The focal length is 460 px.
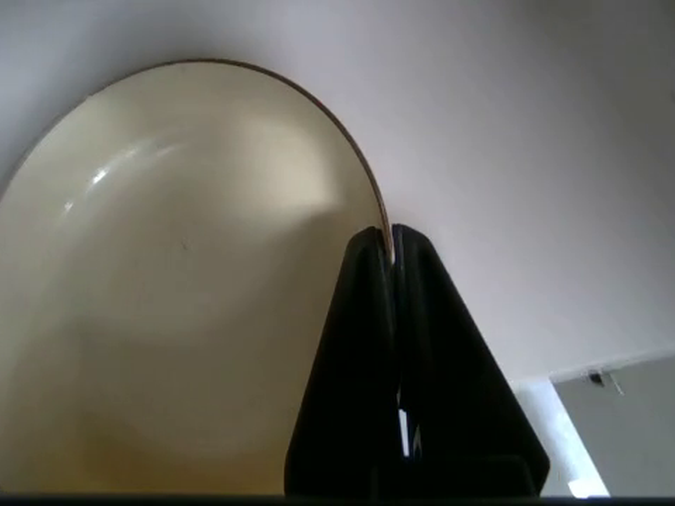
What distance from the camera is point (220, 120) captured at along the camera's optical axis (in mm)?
160

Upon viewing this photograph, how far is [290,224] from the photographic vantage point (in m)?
0.161

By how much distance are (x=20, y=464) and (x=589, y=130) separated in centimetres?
23.8

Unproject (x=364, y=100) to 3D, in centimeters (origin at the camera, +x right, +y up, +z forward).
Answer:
(1.2, 6.4, 19.3)

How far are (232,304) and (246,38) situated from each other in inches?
4.62

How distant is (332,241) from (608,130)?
124 millimetres

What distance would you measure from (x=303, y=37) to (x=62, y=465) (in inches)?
7.31

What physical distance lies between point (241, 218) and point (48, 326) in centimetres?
7.7

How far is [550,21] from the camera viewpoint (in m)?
0.190

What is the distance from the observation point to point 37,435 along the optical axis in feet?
0.510

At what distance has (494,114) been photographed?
0.615 ft

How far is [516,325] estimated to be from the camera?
17.8 cm

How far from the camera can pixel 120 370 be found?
6.55 inches

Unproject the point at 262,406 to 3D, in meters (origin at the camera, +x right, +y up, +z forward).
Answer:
(-0.026, -0.053, 0.159)

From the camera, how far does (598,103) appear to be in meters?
0.184

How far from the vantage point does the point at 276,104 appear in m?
0.152

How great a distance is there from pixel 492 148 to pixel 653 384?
0.210m

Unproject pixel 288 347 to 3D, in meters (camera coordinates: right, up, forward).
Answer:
(-0.017, -0.033, 0.160)
